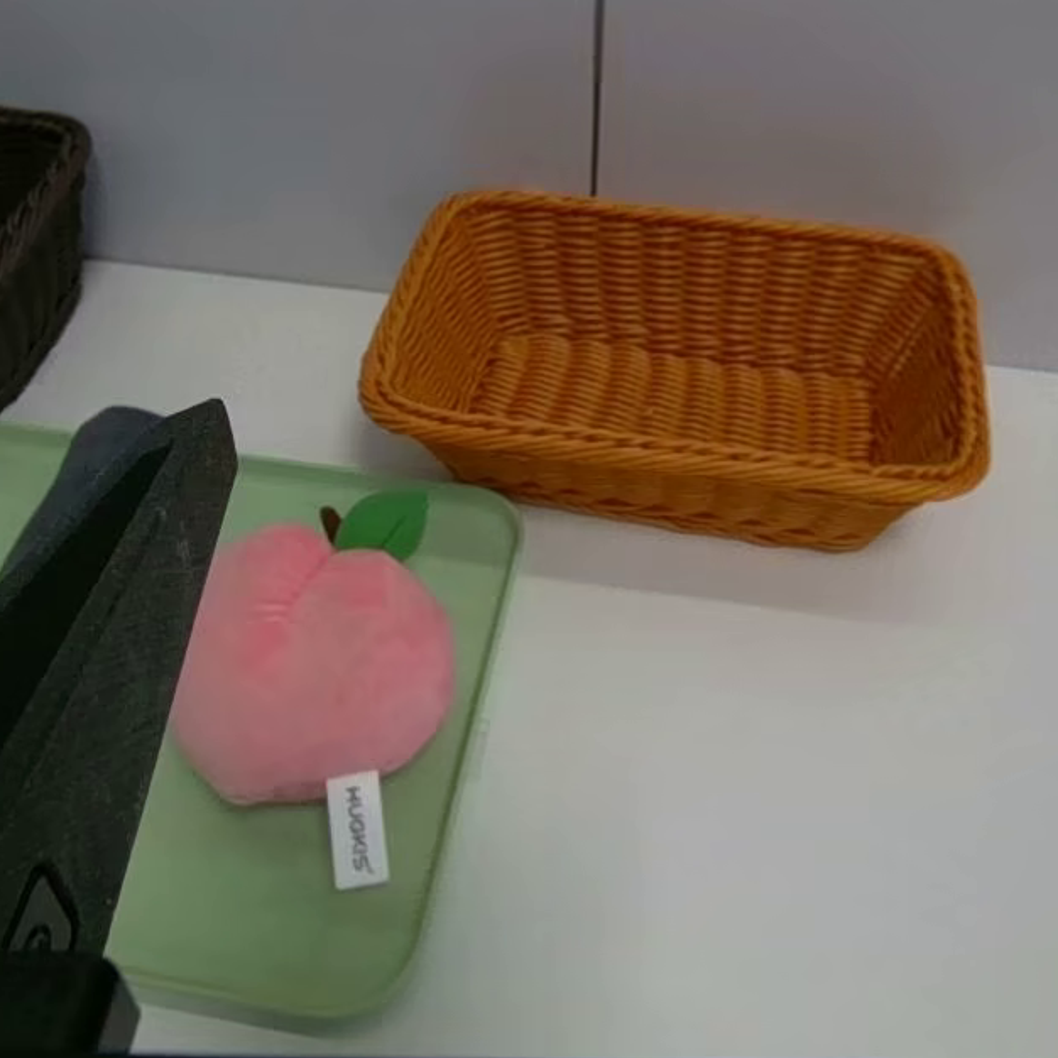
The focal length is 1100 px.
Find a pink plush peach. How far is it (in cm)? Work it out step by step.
Pixel: (315, 688)
Edges: (279, 525), (332, 776)
Size in the image = sqrt((332 - 279)^2 + (776 - 525)^2) = 257 px
True size ≈ 10.6 cm
Distance from the camera = focal length * true size / size in the image = 1100 * 10.6 / 257 = 45.4 cm
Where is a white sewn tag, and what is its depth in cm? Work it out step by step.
Pixel: (352, 790)
Edges: (350, 774), (363, 887)
Size in the image = sqrt((363 - 350)^2 + (887 - 774)^2) = 114 px
True size ≈ 4.2 cm
Distance from the camera = focal length * true size / size in the image = 1100 * 4.2 / 114 = 40.5 cm
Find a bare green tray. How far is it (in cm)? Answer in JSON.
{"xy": [240, 933], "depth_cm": 42.9}
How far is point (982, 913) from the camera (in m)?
0.436
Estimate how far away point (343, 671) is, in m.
0.422
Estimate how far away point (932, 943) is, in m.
0.428
